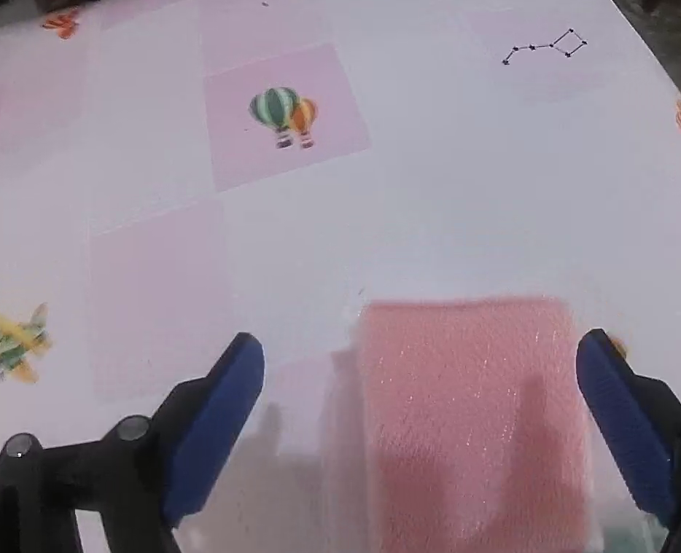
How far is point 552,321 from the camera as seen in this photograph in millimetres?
154

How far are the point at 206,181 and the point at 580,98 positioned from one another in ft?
0.877

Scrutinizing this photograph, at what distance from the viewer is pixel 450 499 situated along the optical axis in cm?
13.9

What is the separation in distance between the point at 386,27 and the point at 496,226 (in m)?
0.181

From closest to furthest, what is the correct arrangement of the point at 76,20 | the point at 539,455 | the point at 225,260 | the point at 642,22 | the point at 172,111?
1. the point at 539,455
2. the point at 225,260
3. the point at 172,111
4. the point at 76,20
5. the point at 642,22

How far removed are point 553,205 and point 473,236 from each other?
0.187 feet

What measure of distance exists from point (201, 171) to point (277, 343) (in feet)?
0.395

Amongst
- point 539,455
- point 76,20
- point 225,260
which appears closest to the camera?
point 539,455

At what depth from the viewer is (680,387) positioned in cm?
20.6

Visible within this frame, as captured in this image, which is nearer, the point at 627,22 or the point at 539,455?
the point at 539,455

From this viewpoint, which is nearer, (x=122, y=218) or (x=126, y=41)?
(x=122, y=218)

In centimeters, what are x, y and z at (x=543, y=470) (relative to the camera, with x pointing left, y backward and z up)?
(-6.8, -13.7, -7.1)

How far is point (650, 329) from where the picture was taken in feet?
0.719

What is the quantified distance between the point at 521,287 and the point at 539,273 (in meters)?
0.014

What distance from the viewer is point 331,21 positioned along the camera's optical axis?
0.310 metres

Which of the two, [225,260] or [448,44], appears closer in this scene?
[225,260]

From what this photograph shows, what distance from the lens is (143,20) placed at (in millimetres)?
332

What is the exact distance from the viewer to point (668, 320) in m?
0.220

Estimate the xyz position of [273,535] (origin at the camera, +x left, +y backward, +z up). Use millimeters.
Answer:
(40, -203, -134)

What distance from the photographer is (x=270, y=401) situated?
226 mm

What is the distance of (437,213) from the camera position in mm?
253

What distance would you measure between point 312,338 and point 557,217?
16.0 cm

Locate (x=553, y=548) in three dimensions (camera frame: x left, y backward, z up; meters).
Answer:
(-0.070, -0.127, -0.102)
